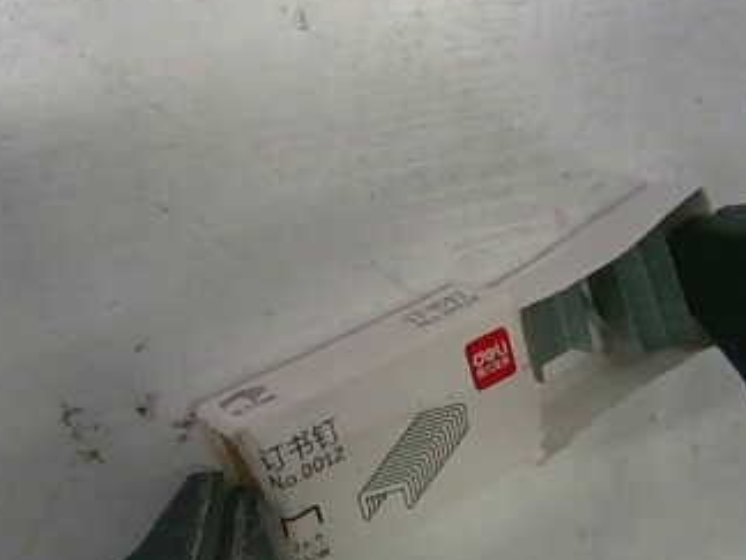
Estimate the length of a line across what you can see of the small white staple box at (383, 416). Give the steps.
Real span: about 3.1 cm
Endpoints: (346, 337), (428, 510)
Span in the image = sqrt((428 - 346)^2 + (510 - 337)^2) = 191 px
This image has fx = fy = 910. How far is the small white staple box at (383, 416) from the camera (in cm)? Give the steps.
Distance = focal length * real span / span in the image = 910 * 3.1 / 191 = 14.8 cm
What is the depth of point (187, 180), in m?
0.138
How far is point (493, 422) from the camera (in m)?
0.150
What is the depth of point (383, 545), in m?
0.168
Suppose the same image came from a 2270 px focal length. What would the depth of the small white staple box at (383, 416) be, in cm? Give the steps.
Distance = focal length * real span / span in the image = 2270 * 3.1 / 191 = 36.8 cm
